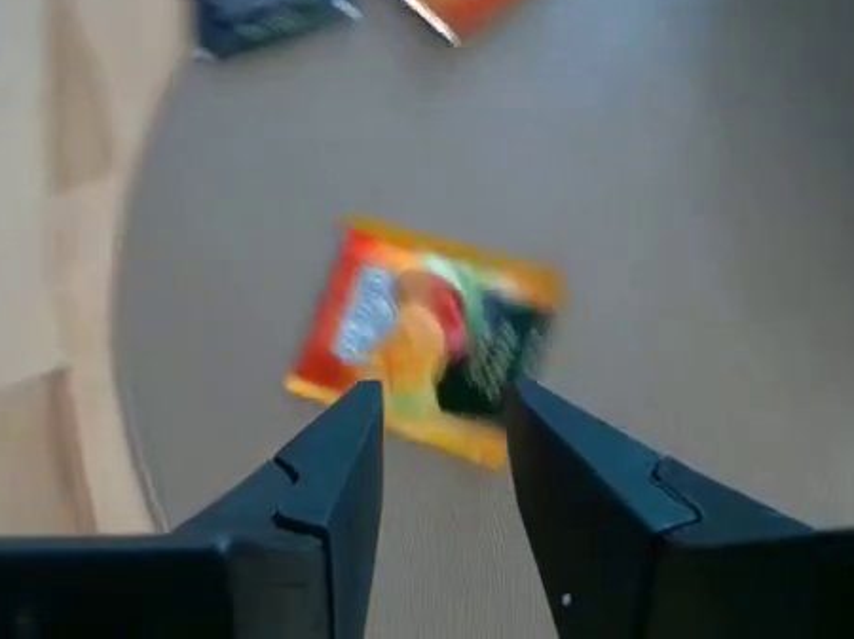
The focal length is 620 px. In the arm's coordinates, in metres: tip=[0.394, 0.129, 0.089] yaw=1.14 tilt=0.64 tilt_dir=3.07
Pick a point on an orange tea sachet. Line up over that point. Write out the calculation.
Orange tea sachet: at (429, 340)
Going straight down, the gripper lands at: (503, 423)
Error right in the image ~ -0.023 m
Error up in the image ~ 0.026 m
Image right, in the arm's axes = (cos(yaw), sin(yaw)) = (cos(1.14), sin(1.14)) = (0.418, 0.909)
Image up, in the arm's axes = (-sin(yaw), cos(yaw)) = (-0.909, 0.418)
Move = error right * image right + error up * image up = -0.023 * (0.418, 0.909) + 0.026 * (-0.909, 0.418) = (-0.033, -0.010) m
Goal = tip + move = (0.394, 0.129) + (-0.033, -0.010) = (0.361, 0.119) m
Distance to move = sqrt((-0.033)**2 + (-0.010)**2) = 0.034 m
Lined up before the move (within 0.02 m)? 0.034 >= 0.02, so no
